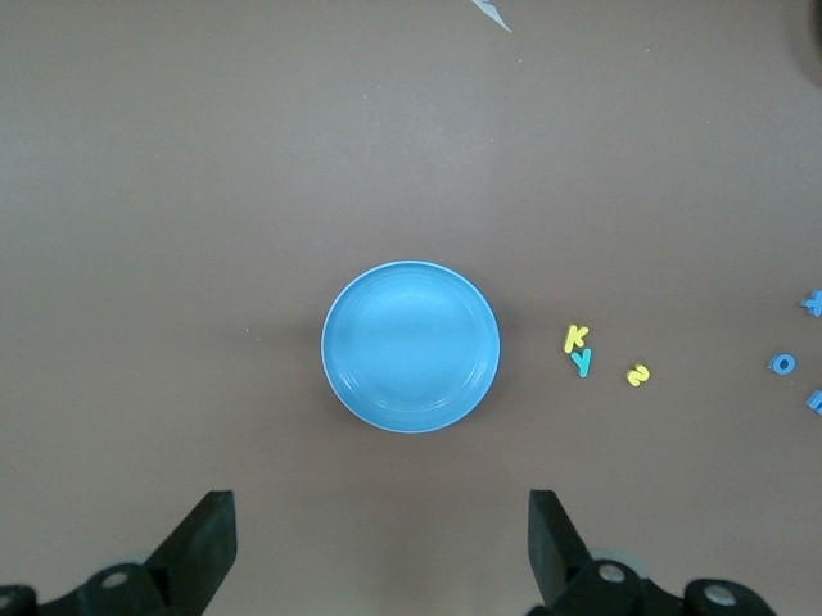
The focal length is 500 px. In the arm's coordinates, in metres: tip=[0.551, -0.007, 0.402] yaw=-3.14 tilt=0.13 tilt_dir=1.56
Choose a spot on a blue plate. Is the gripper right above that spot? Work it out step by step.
Blue plate: at (409, 333)
Where the gripper would land: (406, 290)
Error right in the image ≈ 0.002 m
Error up in the image ≈ -0.049 m
Image right, in the arm's axes = (cos(yaw), sin(yaw)) = (cos(-3.14), sin(-3.14)) = (-1.000, -0.002)
Image up, in the arm's axes = (-sin(yaw), cos(yaw)) = (0.002, -1.000)
Move = error right × image right + error up × image up = 0.002 × (-1.000, -0.002) + (-0.049) × (0.002, -1.000) = (-0.002, 0.049) m
New position = tip + move = (0.551, -0.007) + (-0.002, 0.049) = (0.549, 0.042) m
Length of the move = √((-0.002)² + 0.049²) = 0.049 m
Lined up (within 0.02 m)? 0.049 ≥ 0.02, so no
